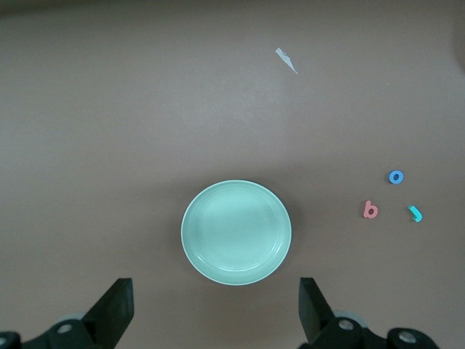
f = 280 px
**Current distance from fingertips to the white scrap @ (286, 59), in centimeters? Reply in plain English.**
Measured from the fingertips, the white scrap @ (286, 59) is 42.9 cm away.

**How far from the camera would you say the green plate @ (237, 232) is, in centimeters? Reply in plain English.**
Seen from the camera, the green plate @ (237, 232) lies at a depth of 52.5 cm.

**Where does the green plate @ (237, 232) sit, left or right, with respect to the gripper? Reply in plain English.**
To grasp the green plate @ (237, 232), the jaws have to slide right.

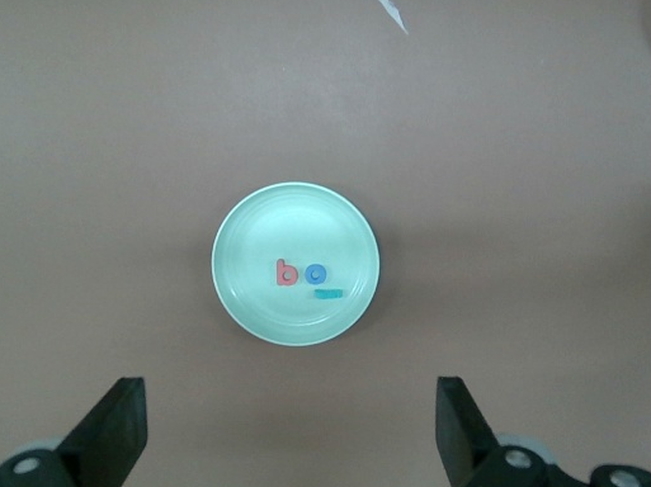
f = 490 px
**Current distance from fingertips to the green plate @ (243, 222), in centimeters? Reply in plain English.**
Measured from the fingertips, the green plate @ (243, 222) is 43.6 cm away.

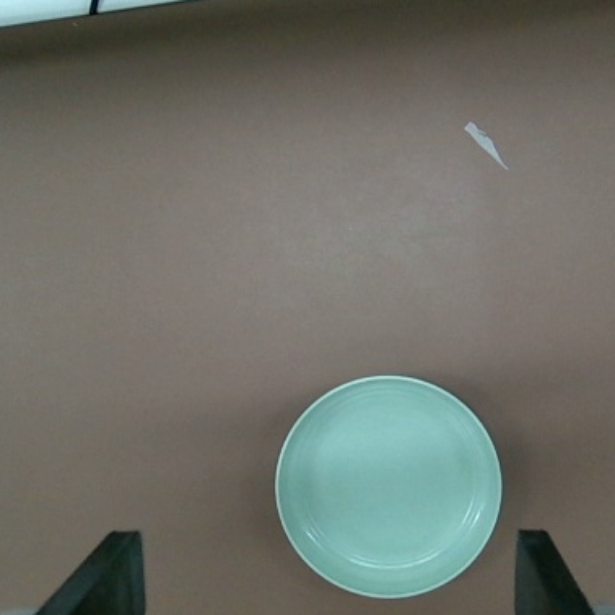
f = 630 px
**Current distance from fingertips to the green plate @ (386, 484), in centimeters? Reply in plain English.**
Measured from the fingertips, the green plate @ (386, 484) is 41.9 cm away.

